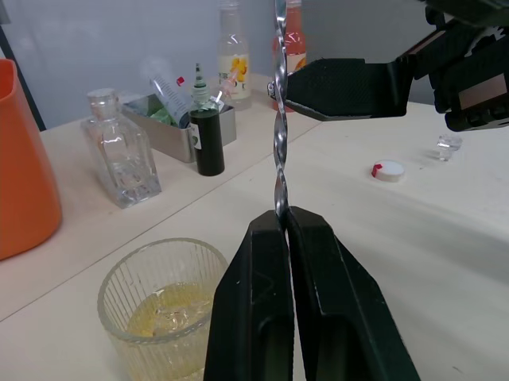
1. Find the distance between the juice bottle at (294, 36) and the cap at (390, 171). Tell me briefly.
The juice bottle at (294, 36) and the cap at (390, 171) sit about 32.0 cm from each other.
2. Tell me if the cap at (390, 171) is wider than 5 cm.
no
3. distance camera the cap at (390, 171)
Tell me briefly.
The camera is separated from the cap at (390, 171) by 39.8 cm.
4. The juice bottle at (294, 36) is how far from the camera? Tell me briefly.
Relative to the camera, the juice bottle at (294, 36) sits at a depth of 56.7 cm.
